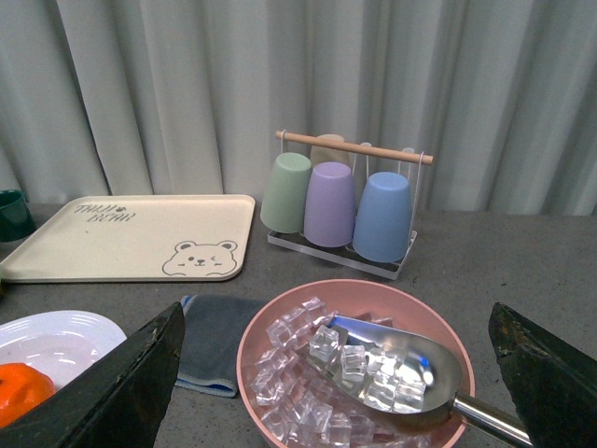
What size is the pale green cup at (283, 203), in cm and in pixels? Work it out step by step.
Physical size ≈ 12.1 cm
Endpoints: (280, 231), (291, 153)
Size in pixels = √((291 - 280)² + (231 - 153)²) = 79 px
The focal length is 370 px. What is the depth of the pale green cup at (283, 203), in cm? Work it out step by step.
Distance from the camera = focal length · physical size / size in pixels = 370 · 12.1 / 79 = 56.7 cm
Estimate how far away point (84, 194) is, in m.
0.779
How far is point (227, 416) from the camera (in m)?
0.376
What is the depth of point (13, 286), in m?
0.565
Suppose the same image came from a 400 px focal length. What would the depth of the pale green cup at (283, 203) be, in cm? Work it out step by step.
Distance from the camera = focal length · physical size / size in pixels = 400 · 12.1 / 79 = 61.3 cm
